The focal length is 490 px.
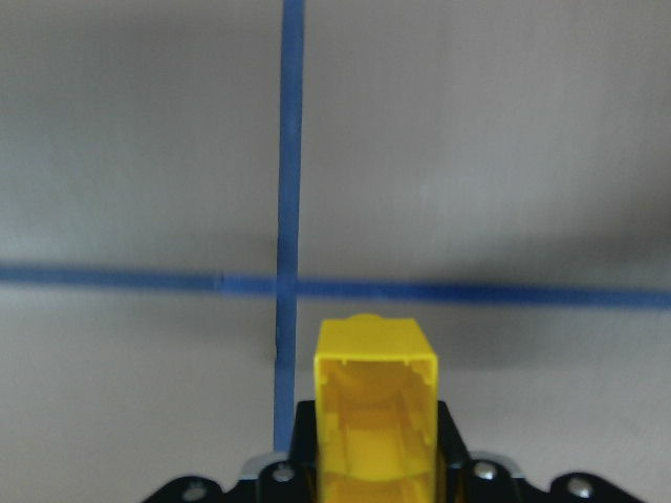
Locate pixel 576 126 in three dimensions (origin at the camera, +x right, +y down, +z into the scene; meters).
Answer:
(0.117, -0.062, 0.238)

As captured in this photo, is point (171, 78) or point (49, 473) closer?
point (171, 78)

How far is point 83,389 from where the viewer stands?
24.6 cm

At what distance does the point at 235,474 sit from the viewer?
10.09 inches

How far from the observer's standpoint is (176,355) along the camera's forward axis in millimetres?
246

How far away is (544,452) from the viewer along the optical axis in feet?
0.863

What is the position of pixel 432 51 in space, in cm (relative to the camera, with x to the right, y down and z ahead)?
(4.5, -9.6, 23.1)

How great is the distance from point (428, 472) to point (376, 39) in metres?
0.187

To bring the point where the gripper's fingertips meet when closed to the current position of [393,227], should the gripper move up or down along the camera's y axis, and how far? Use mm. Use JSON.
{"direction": "up", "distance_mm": 70}

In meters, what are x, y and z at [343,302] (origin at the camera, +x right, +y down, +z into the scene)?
(0.003, 0.025, 0.246)

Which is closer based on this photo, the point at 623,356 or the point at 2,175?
the point at 2,175

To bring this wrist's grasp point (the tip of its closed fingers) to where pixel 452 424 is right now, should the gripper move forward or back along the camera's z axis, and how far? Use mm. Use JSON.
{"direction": "back", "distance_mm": 20}

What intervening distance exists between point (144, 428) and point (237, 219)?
0.119 m

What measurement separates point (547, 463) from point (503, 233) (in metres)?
0.130

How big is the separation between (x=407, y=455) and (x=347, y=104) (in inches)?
6.36

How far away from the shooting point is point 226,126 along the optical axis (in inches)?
9.11

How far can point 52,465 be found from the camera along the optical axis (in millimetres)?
252

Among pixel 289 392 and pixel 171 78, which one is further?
pixel 289 392

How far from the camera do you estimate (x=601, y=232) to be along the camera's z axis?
0.807 feet

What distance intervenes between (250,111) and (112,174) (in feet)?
0.237

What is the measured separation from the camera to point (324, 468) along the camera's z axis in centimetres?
13.0

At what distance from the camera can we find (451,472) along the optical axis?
0.388 feet

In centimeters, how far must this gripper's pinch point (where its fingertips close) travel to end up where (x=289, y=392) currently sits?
9.9

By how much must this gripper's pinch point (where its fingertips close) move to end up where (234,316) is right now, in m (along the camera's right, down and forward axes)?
(-0.065, -0.026, 0.084)

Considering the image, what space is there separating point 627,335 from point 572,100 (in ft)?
0.411
